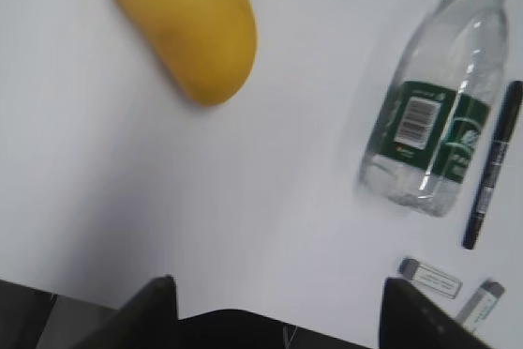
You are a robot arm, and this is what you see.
Input: If this shot were displayed mirrored, like a selfie preview, is the pen seen at <515, 96> on the right or left of the mango seen at <198, 22>?
Options: right | left
Output: left
Input: If you index the photo as a matrix with rows counted from the top, does the pen seen at <515, 96> sit in an earlier row than the mango seen at <198, 22>?
Options: no | yes
Output: no
Input: After a horizontal flip of the image, would the pen seen at <515, 96> sit on the left side of the mango seen at <198, 22>?
Options: yes | no
Output: yes
Input: If pixel rows were numbered from the bottom of the photo upward, which of the mango seen at <198, 22> or the bottle seen at <448, 78> would sit on a higher-numbered row?
Options: the bottle | the mango
Output: the mango
Input: With only the camera's flash lighting them and equally reflective surfaces, which should I tell someone will look dimmer, the pen seen at <515, 96> or the mango seen at <198, 22>?
Options: the pen | the mango
Output: the pen
Input: Considering only the pen seen at <515, 96> and the mango seen at <198, 22>, is the pen seen at <515, 96> in the background or the foreground?
Options: the background | the foreground
Output: the background
